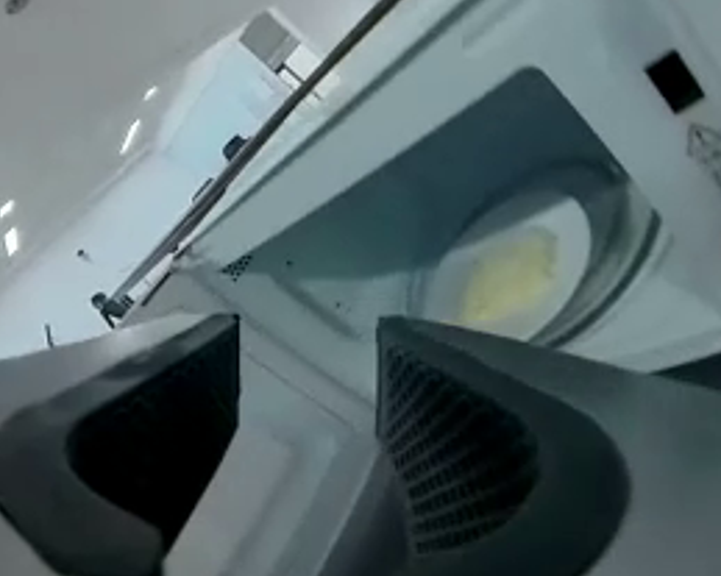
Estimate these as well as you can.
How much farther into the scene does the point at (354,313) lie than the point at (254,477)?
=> Approximately 5.8 cm.
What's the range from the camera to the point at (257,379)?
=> It's 37.8 cm away.
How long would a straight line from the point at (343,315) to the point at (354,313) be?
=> ~1.3 cm
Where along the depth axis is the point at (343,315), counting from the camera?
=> Depth: 42.7 cm.
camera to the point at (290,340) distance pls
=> 39.6 cm.
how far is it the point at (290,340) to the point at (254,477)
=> The distance is about 12.3 cm.
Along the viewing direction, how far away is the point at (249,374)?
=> The depth is 37.4 cm.
